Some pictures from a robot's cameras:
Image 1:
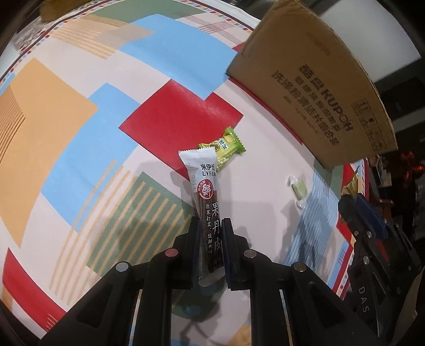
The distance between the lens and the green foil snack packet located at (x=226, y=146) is 15.9 centimeters.
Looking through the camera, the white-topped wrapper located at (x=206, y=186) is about 11.3 centimeters away.
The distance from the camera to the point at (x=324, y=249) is 21.1 centimeters.
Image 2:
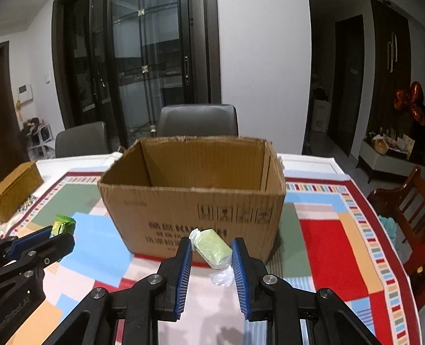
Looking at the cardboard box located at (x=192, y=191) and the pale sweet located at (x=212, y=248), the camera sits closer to the pale sweet.
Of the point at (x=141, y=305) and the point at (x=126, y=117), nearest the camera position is the point at (x=141, y=305).
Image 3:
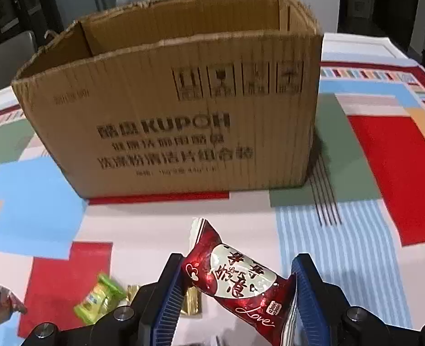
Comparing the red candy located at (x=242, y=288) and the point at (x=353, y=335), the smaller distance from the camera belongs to the point at (x=353, y=335).
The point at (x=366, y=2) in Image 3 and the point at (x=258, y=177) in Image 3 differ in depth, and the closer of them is the point at (x=258, y=177) in Image 3.
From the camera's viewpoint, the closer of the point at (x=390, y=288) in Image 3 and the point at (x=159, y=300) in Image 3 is the point at (x=159, y=300) in Image 3.
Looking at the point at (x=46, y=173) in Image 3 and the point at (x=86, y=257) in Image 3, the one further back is the point at (x=46, y=173) in Image 3.
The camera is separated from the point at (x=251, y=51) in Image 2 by 102.5 centimeters.
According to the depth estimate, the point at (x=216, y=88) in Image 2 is 119.5 centimeters from the camera.
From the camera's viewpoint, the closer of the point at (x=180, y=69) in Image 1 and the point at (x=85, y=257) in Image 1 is the point at (x=85, y=257) in Image 1.
